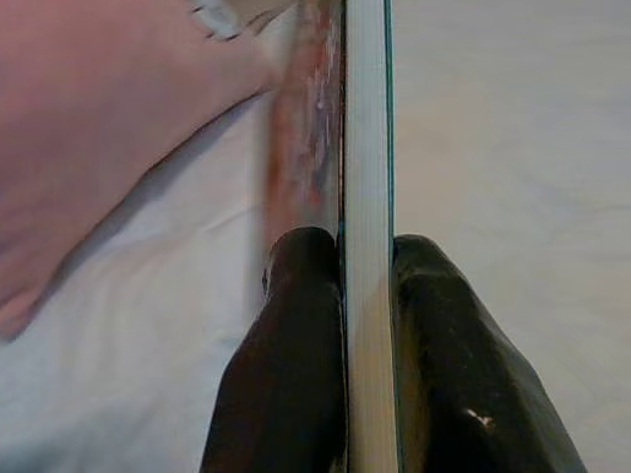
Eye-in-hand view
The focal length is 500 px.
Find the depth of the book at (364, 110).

0.092 metres

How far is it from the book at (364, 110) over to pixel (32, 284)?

0.314 metres

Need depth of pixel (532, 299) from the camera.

0.286 metres

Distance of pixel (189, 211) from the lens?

0.395 metres

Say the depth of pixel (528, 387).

0.062 metres

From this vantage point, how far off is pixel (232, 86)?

0.478 metres

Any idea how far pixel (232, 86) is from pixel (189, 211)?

0.152 metres

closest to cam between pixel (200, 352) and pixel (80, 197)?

pixel (200, 352)

